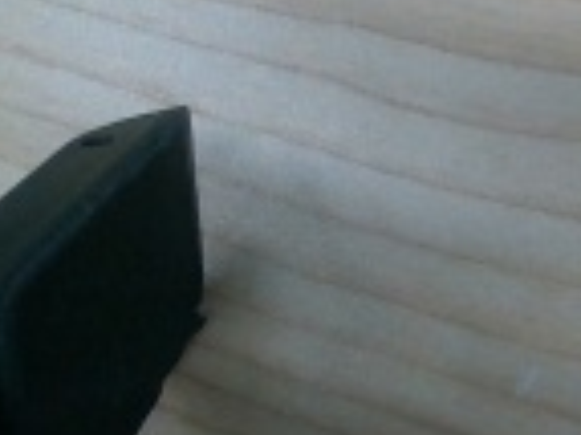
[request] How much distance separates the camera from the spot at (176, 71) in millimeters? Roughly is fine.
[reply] 119 mm.
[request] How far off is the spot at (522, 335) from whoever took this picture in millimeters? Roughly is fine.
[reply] 98 mm.
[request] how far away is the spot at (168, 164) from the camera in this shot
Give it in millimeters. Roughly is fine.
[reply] 86 mm.
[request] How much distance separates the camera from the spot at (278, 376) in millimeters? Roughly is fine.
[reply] 102 mm.
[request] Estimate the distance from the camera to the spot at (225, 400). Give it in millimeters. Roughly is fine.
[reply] 102 mm.
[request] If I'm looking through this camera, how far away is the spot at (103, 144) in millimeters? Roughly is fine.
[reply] 86 mm.
